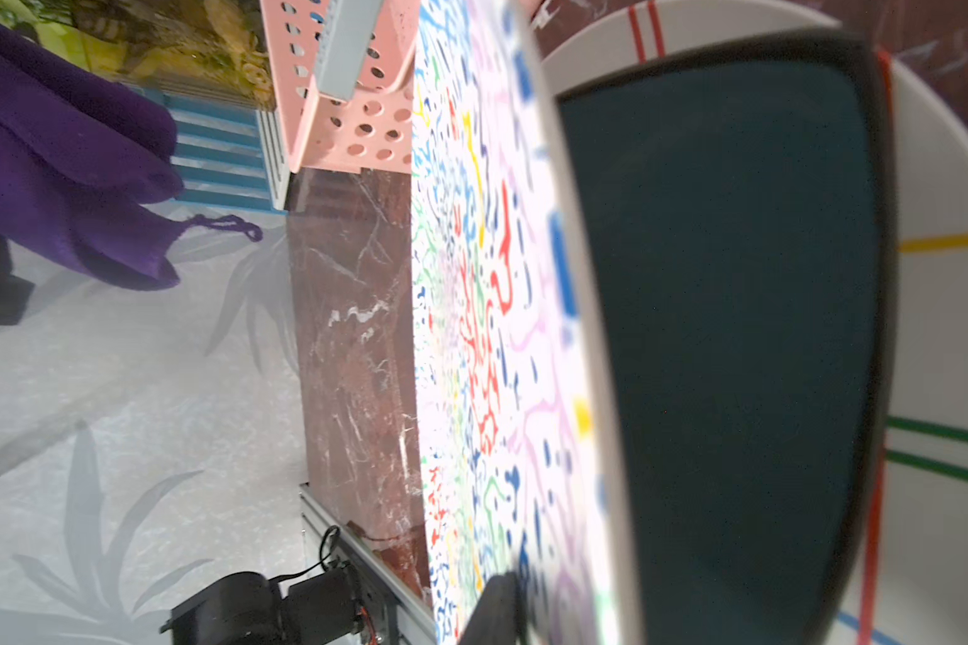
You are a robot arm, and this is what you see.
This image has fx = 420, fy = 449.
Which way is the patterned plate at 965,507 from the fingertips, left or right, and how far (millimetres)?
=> 85 millimetres to the right.
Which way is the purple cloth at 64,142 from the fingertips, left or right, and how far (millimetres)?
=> 279 millimetres to the left.
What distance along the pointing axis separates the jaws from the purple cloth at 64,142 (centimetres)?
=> About 19.8 centimetres.
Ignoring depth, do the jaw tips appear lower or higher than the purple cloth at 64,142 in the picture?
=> Lower.
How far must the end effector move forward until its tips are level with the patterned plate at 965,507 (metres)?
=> About 0.006 metres.
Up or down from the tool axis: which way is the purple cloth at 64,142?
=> Up.
